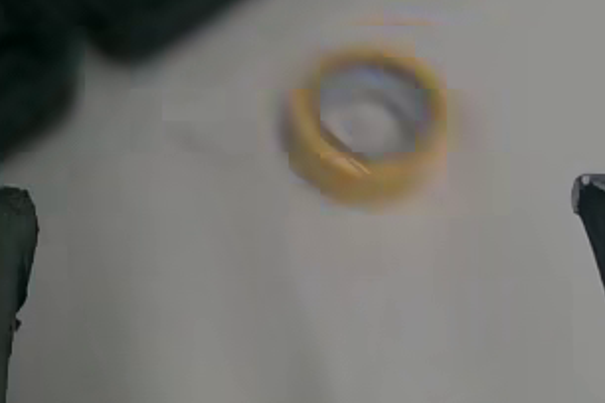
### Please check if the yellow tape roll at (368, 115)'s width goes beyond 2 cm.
yep

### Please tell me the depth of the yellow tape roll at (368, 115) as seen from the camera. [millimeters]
231 mm

